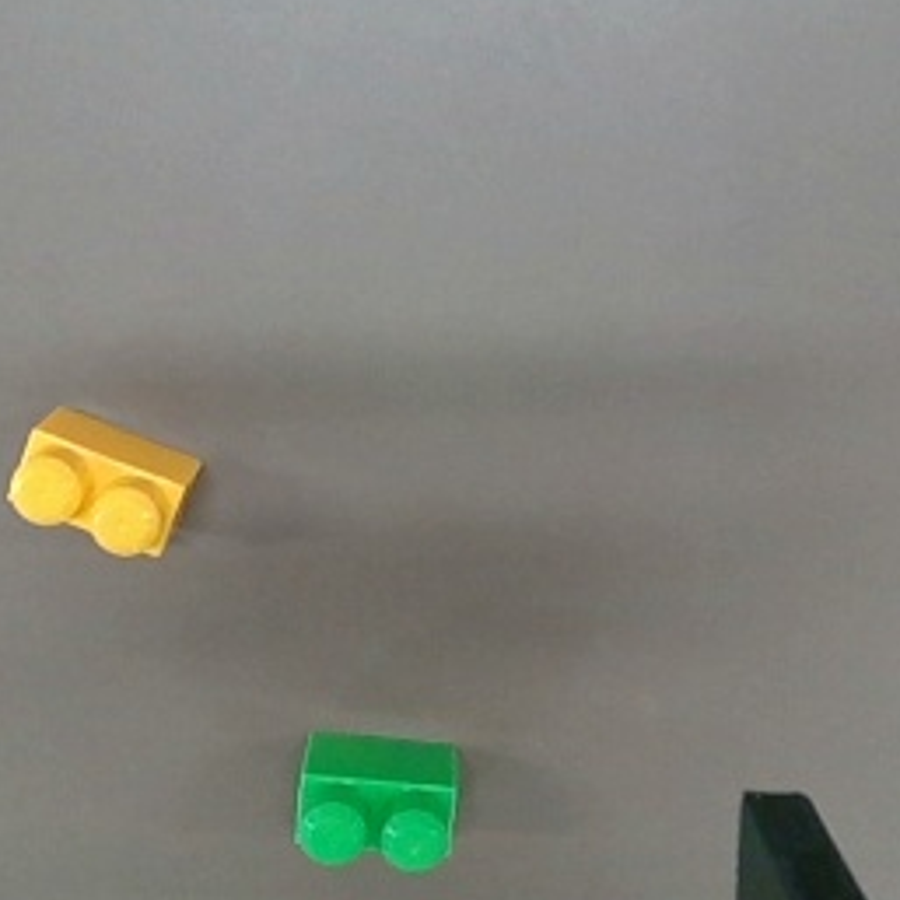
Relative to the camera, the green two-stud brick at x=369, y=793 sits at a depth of 0.534 metres.
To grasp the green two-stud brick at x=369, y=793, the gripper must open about 0.064 metres.
